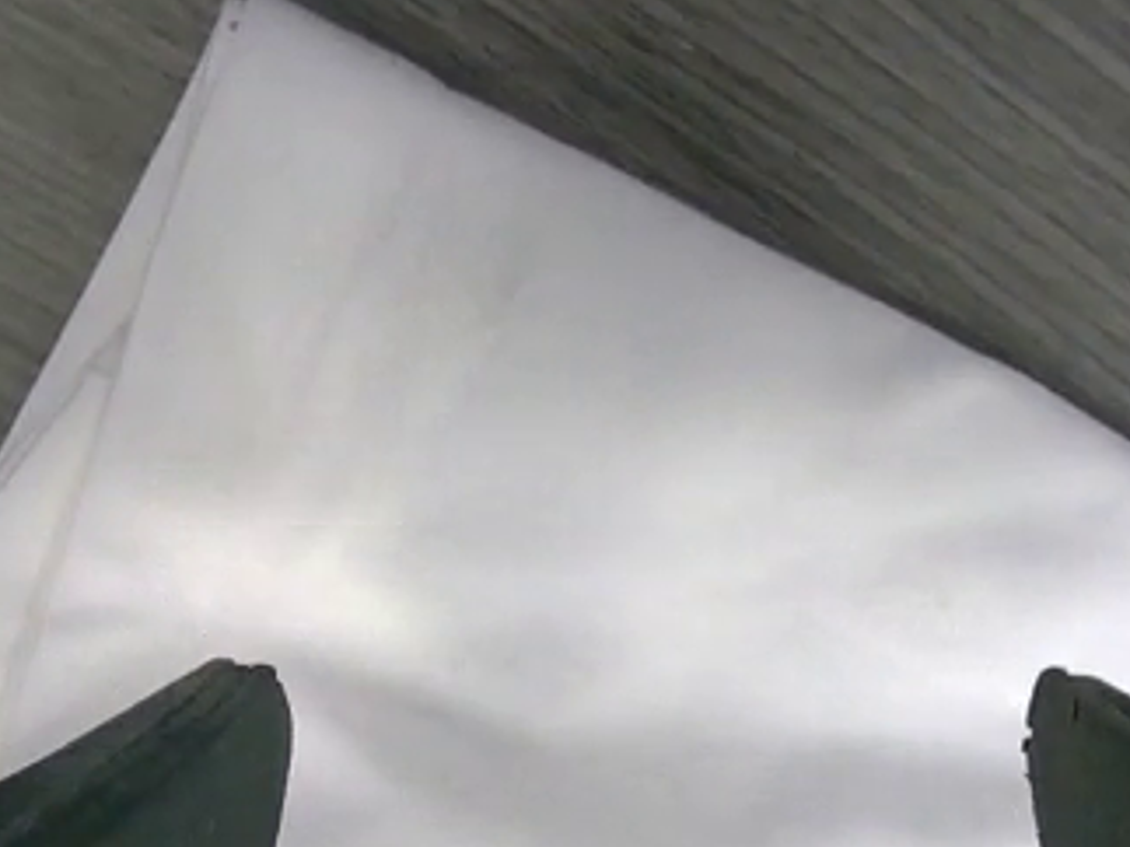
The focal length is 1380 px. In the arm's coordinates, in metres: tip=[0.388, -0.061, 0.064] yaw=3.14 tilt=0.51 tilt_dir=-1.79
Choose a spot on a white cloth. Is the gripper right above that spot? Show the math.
White cloth: at (655, 575)
Going straight down, the gripper lands at: (616, 533)
Gap right in the image ≈ 0.006 m
Gap up in the image ≈ -0.007 m
Image right, in the arm's axes = (cos(yaw), sin(yaw)) = (cos(3.14), sin(3.14)) = (-1.000, 0.002)
Image up, in the arm's axes = (-sin(yaw), cos(yaw)) = (-0.002, -1.000)
Move = gap right * image right + gap up * image up = 0.006 * (-1.000, 0.002) + (-0.007) * (-0.002, -1.000) = (-0.006, 0.007) m
Goal = tip + move = (0.388, -0.061) + (-0.006, 0.007) = (0.382, -0.054) m
Length of the move = sqrt((-0.006)^2 + 0.007^2) = 0.009 m
Lined up (within 0.02 m)? 0.009 < 0.02, so yes
